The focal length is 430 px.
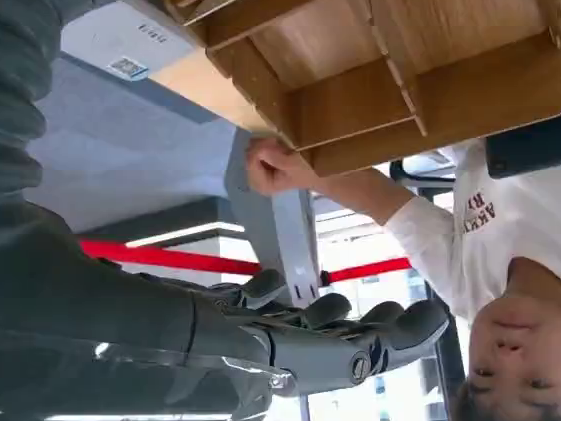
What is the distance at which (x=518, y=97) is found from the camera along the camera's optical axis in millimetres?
274

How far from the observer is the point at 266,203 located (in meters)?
1.41

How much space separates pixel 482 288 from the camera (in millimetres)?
698

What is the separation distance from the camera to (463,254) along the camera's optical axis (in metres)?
0.72

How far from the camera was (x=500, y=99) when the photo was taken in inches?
11.05

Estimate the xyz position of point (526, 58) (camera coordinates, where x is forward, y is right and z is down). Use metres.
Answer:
(0.277, 0.169, -0.105)

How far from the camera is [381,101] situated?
303mm

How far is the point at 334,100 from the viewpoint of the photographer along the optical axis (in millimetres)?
325

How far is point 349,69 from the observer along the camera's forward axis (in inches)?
12.72

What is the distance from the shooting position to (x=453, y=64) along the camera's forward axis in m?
0.30
